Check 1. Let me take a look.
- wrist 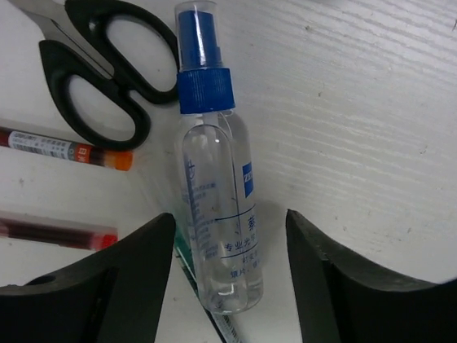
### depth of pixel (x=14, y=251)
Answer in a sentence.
That's 18.6 centimeters.

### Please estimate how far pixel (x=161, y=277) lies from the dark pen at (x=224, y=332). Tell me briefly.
Just about 7.5 centimeters.

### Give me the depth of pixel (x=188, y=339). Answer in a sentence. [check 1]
The depth is 18.9 centimeters.

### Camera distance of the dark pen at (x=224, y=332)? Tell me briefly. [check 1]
Roughly 17.6 centimeters.

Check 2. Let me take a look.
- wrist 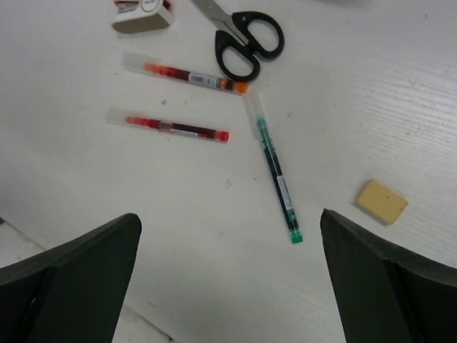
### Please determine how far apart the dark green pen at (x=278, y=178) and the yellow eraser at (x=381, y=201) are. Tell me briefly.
Around 8.4 centimeters.

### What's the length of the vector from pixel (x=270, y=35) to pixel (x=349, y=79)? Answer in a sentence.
The distance is about 8.3 centimeters.

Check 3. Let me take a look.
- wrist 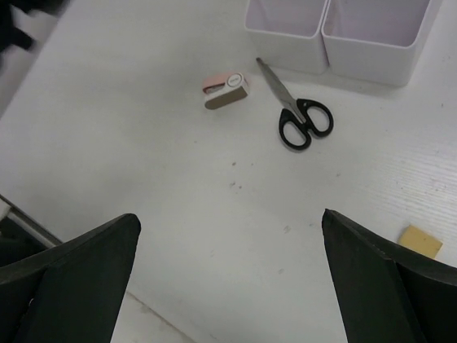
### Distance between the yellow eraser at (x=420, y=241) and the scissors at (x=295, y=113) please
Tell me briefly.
Estimated: 19.9 centimeters.

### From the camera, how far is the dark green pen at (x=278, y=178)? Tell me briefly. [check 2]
About 27.5 centimeters.

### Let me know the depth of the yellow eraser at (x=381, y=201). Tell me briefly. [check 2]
Roughly 24.1 centimeters from the viewpoint.

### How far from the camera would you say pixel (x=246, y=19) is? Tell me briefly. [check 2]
About 29.8 centimeters.

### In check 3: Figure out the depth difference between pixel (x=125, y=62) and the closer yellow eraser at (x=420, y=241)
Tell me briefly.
Roughly 26.8 centimeters farther from the camera.

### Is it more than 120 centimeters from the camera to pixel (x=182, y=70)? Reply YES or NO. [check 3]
NO

